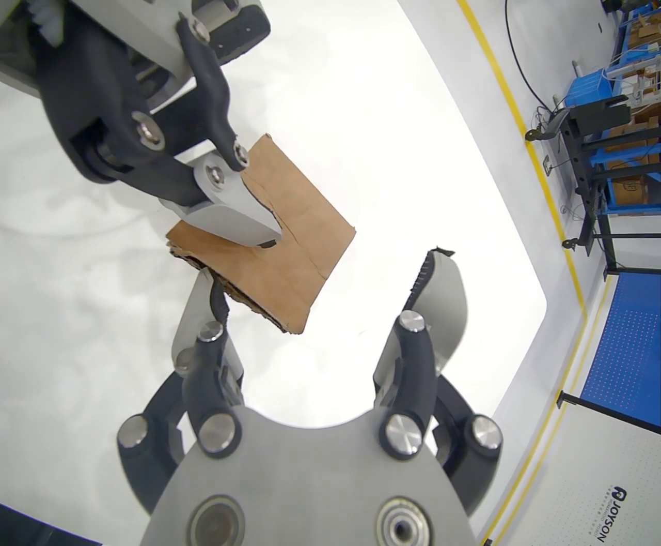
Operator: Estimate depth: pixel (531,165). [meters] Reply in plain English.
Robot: Measured from the camera, pixel (531,165) is 1.537 m away.
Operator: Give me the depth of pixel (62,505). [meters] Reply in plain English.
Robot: Pixel (62,505) has a depth from the camera of 0.177 m.
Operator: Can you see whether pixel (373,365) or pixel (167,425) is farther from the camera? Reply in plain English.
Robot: From the camera's viewpoint, the farther of pixel (373,365) and pixel (167,425) is pixel (373,365).
